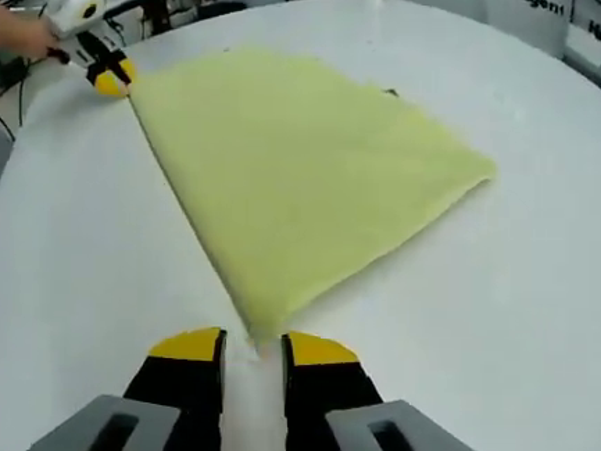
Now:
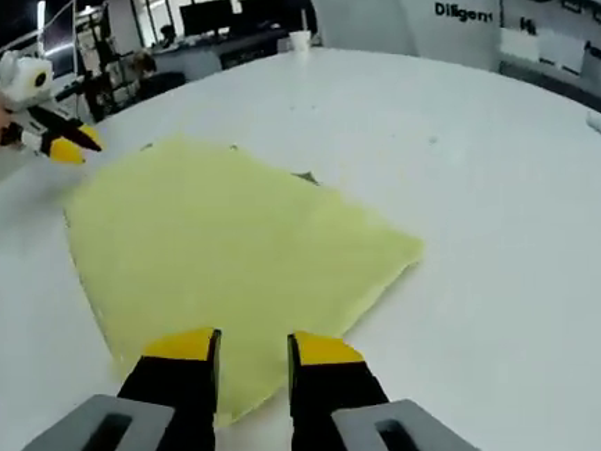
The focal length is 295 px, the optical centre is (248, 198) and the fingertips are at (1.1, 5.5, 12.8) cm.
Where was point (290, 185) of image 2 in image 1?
[371, 98]
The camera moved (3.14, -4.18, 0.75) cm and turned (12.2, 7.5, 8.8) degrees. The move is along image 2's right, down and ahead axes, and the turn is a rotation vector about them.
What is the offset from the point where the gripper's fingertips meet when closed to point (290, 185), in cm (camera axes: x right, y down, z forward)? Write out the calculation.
Same point in image 1: (371, 98)
Lens distortion: too large to triangulate
Depth by eye ≈ 27.8 cm
Right of the camera = (x − centre x) × depth / focal length = (290 − 248) × 27.8 / 295 = 4.0 cm
Down from the camera = (y − centre y) × depth / focal length = (185 − 198) × 27.8 / 295 = -1.2 cm
From the fingertips = (right, down, depth) − fingertips = (4.0, -1.2, 27.8) − (1.1, 5.5, 12.8) = (2.9, -6.7, 15.0) cm
Between the fingers? no
